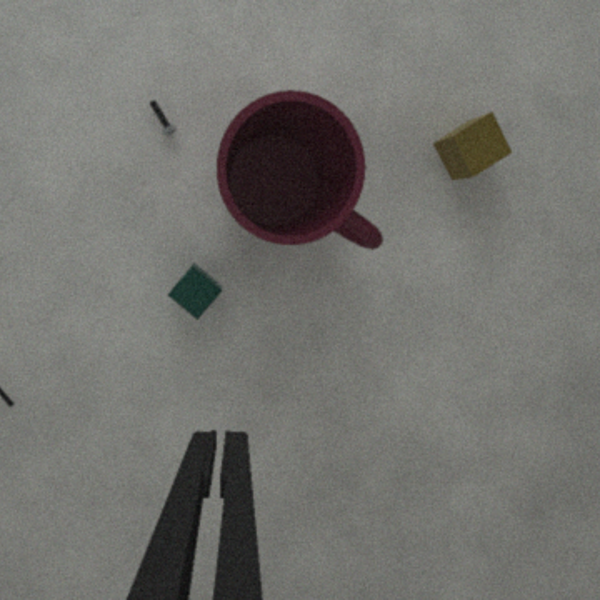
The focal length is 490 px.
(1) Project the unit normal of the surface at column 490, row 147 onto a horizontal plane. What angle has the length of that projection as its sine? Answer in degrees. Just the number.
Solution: 0
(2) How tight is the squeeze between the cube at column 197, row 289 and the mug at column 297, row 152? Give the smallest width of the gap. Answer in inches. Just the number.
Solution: 1.6
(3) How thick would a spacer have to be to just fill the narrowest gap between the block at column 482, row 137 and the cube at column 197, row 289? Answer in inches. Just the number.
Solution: 6.9
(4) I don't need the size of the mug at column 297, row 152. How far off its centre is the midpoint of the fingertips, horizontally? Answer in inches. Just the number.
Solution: 3.6
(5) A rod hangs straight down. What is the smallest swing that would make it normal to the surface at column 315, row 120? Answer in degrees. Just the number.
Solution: 88
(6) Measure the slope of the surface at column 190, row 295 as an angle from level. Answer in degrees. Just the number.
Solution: 0
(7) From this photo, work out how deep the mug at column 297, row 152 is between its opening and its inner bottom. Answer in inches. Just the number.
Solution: 3.1
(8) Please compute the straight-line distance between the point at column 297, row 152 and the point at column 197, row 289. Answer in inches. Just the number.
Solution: 4.4
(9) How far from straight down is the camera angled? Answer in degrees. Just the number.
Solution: 14
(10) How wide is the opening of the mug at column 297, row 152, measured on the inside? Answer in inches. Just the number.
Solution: 2.6
